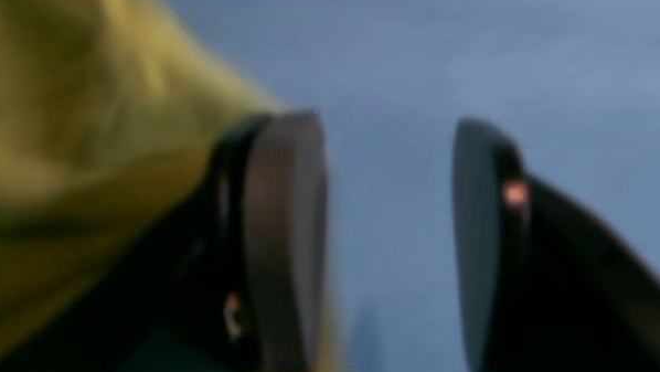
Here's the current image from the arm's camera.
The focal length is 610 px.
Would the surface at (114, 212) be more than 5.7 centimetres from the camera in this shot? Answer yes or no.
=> yes
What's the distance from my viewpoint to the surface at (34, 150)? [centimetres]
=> 14.2 centimetres or so.
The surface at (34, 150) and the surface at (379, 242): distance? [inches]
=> Just about 3.4 inches.
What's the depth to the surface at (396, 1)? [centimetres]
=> It's 17.3 centimetres away.
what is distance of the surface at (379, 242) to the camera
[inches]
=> Maybe 6.6 inches.
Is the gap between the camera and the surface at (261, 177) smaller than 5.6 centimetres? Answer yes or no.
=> no
